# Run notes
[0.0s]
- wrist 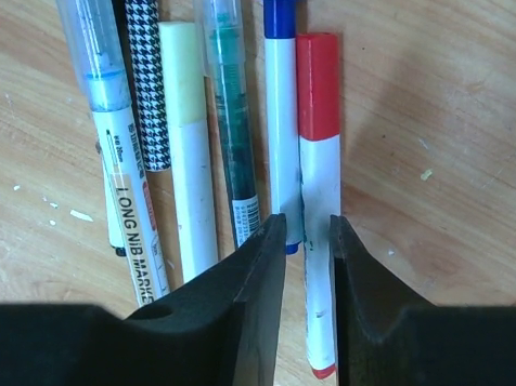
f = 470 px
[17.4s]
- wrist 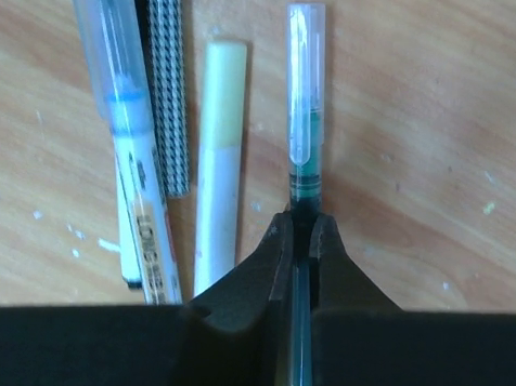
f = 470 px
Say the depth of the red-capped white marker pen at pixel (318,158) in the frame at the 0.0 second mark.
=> It's about 13.8 centimetres away.
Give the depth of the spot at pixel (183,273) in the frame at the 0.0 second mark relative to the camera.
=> 17.2 centimetres or so.
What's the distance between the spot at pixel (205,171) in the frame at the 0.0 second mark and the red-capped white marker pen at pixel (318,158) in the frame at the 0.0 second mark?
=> Around 4.0 centimetres.
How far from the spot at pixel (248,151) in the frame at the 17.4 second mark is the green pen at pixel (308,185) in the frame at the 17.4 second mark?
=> About 2.2 centimetres, straight-line.
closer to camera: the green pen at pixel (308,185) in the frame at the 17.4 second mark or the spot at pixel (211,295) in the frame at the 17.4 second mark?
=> The spot at pixel (211,295) in the frame at the 17.4 second mark is closer to the camera.
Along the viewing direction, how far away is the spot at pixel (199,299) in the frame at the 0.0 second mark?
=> The camera is 8.4 centimetres from the spot at pixel (199,299) in the frame at the 0.0 second mark.
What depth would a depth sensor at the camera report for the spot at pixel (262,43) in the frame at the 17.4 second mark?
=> About 13.5 centimetres.
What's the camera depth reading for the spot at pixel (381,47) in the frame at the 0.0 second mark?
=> 13.1 centimetres or so.
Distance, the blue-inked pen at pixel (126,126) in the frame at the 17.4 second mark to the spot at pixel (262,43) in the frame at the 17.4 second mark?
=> Best guess: 4.5 centimetres.
